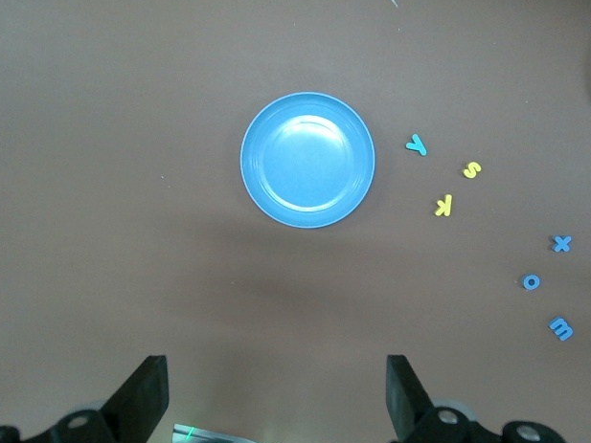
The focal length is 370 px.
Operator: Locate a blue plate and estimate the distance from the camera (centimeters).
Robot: x=307, y=161, 56.1 cm
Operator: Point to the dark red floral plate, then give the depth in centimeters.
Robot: no dark red floral plate in this image
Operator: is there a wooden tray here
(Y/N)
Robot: N
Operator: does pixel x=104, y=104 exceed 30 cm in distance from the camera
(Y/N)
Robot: Y
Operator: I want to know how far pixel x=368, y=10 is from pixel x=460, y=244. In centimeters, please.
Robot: 37.5 cm
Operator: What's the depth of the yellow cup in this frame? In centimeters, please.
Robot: not in this picture
